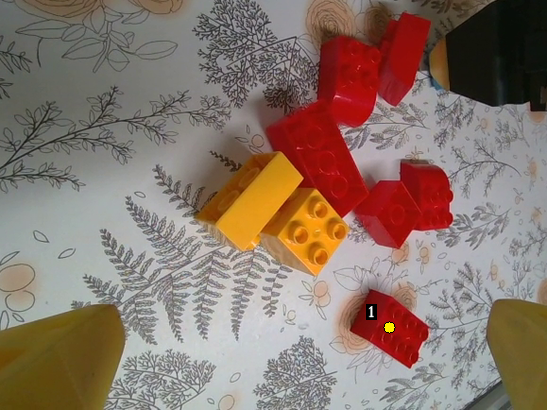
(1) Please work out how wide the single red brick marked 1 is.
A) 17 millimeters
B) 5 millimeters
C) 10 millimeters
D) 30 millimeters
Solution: D) 30 millimeters
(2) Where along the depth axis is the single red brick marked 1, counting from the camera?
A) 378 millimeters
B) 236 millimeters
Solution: B) 236 millimeters
